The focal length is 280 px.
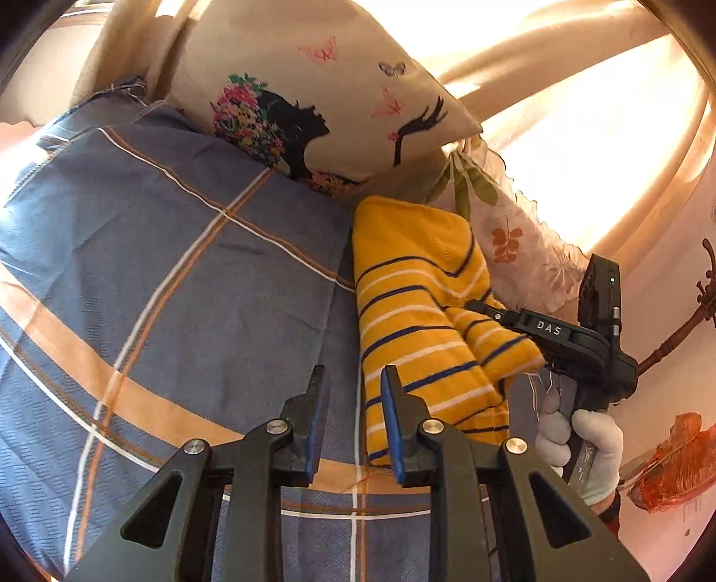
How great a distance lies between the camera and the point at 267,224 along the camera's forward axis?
286 millimetres

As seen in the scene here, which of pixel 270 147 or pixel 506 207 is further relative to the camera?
pixel 506 207

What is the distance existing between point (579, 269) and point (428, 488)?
0.58m

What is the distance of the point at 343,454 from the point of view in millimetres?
186

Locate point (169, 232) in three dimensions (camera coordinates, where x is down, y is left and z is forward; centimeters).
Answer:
(-6.1, 16.8, 19.9)

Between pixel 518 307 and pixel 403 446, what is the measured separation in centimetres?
61.5

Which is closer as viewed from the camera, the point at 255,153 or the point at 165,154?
the point at 165,154

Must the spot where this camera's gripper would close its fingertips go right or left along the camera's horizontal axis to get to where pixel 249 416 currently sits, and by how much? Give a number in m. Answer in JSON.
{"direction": "left", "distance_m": 0.072}

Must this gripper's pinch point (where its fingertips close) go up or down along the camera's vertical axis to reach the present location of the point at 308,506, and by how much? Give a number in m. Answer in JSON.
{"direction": "down", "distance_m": 0.103}

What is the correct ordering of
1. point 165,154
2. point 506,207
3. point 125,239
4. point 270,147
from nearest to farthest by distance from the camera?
point 125,239 → point 165,154 → point 270,147 → point 506,207

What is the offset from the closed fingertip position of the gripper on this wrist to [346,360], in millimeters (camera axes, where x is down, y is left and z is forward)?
(19, 10, 116)

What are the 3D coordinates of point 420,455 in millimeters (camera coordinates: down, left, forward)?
(44, -18, 68)

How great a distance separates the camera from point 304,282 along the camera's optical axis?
27.2 cm

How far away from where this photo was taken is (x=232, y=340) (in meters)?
0.19

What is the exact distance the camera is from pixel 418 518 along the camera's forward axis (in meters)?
0.18

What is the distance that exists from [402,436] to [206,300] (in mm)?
182

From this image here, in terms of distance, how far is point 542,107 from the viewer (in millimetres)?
293

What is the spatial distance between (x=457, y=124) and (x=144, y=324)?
36.9 cm

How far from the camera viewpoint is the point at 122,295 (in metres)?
0.14

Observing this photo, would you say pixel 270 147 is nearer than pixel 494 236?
Yes

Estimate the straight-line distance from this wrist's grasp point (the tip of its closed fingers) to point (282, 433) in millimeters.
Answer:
63

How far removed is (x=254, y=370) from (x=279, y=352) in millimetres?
28

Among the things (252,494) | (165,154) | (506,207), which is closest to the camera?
(252,494)

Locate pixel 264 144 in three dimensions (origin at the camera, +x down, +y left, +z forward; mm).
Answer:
(-202, 119, 299)

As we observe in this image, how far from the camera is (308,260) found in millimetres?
294

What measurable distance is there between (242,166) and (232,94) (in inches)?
3.92

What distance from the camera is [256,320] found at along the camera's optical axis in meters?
0.21
